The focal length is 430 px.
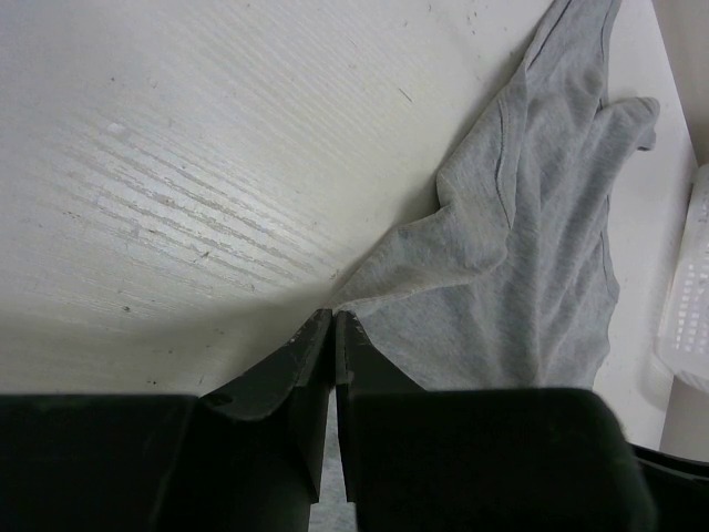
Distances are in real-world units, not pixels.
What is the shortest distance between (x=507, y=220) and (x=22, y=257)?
8.85 inches

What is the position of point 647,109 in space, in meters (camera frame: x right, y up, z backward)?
(0.248, 0.134, -0.351)

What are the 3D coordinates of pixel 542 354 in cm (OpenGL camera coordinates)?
(13.7, -5.7, -30.1)

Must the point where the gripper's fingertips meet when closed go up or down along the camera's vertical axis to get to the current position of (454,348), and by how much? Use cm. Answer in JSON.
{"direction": "down", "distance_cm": 2.4}

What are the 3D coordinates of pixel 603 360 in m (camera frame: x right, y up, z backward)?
(0.248, -0.085, -0.413)

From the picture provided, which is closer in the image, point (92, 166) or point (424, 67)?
point (92, 166)

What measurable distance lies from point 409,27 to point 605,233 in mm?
279

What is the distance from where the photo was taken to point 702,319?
1.715 ft

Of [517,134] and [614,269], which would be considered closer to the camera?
[517,134]

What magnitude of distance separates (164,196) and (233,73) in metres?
0.046

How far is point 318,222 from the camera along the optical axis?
0.166 meters

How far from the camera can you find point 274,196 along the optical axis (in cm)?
15.2

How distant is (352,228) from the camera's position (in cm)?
17.8

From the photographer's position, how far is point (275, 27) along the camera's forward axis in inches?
5.71

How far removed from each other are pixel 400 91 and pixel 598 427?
0.181 metres

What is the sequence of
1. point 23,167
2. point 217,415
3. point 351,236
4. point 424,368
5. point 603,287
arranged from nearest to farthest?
point 217,415, point 23,167, point 351,236, point 424,368, point 603,287

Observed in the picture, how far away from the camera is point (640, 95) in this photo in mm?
404

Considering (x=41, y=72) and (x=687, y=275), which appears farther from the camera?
(x=687, y=275)

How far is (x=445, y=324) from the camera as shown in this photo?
0.221m

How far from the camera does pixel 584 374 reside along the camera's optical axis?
14.22 inches

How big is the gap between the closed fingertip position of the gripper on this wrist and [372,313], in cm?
4.0

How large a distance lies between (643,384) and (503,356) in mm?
393

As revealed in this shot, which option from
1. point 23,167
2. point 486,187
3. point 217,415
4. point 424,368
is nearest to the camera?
point 217,415

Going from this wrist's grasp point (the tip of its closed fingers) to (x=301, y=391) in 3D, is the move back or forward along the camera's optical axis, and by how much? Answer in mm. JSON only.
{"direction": "back", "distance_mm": 64}

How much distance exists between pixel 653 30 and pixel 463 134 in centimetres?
33.6

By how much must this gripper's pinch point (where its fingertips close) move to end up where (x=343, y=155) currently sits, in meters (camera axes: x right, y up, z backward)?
(0.004, 0.063, -0.021)

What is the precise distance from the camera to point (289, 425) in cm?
7.4
